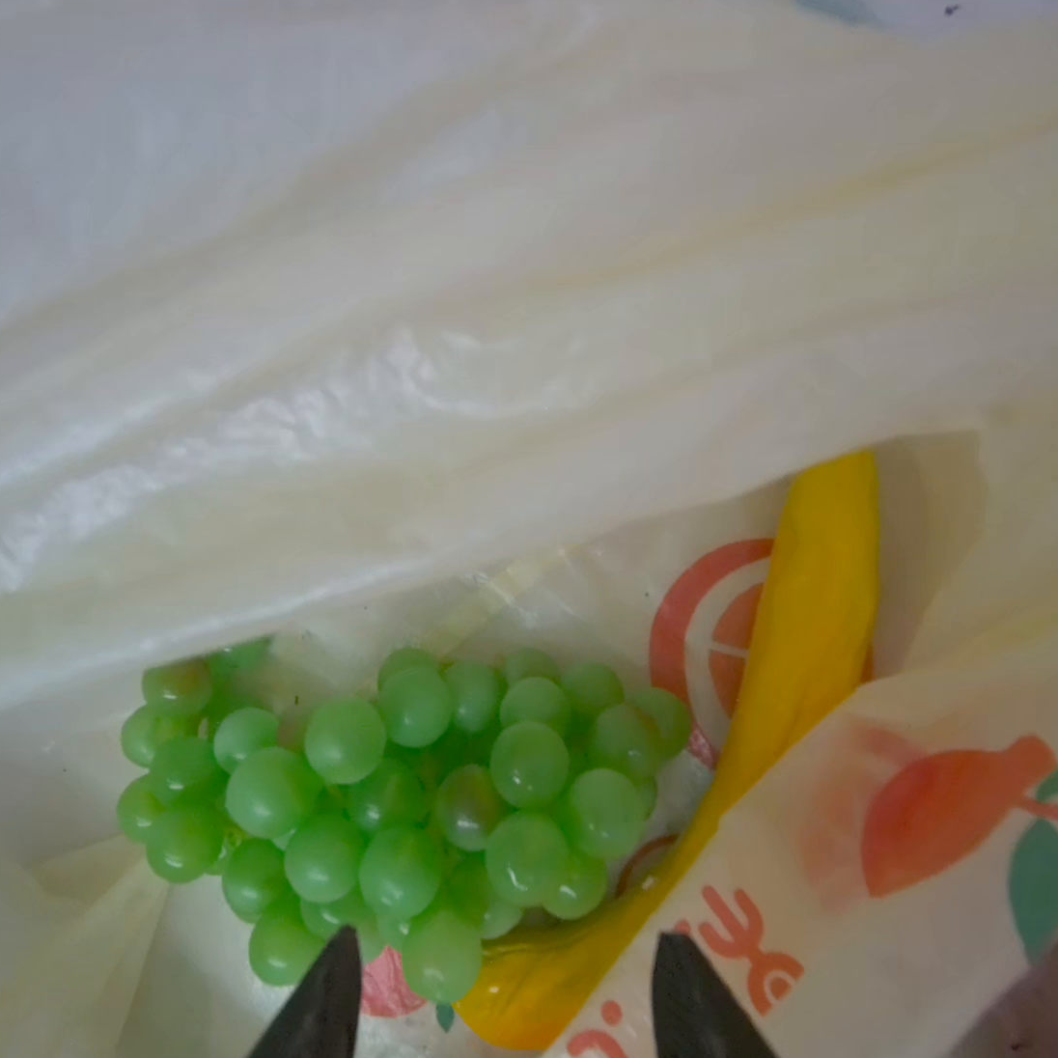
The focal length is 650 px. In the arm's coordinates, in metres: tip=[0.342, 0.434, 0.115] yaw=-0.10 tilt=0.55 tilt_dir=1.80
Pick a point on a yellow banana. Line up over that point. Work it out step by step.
Yellow banana: at (814, 631)
Going straight down, the gripper lands at: (547, 852)
Gap right in the image: about 0.065 m
Gap up in the image: about 0.047 m
Image right, in the arm's axes = (cos(yaw), sin(yaw)) = (cos(-0.10), sin(-0.10)) = (0.995, -0.100)
Image up, in the arm's axes = (-sin(yaw), cos(yaw)) = (0.100, 0.995)
Move = gap right * image right + gap up * image up = 0.065 * (0.995, -0.100) + 0.047 * (0.100, 0.995) = (0.069, 0.040) m
Target = tip + move = (0.342, 0.434) + (0.069, 0.040) = (0.411, 0.474) m
Distance to move = sqrt(0.069^2 + 0.040^2) = 0.080 m
Lined up to begin with (within 0.02 m)? 0.080 >= 0.02, so no
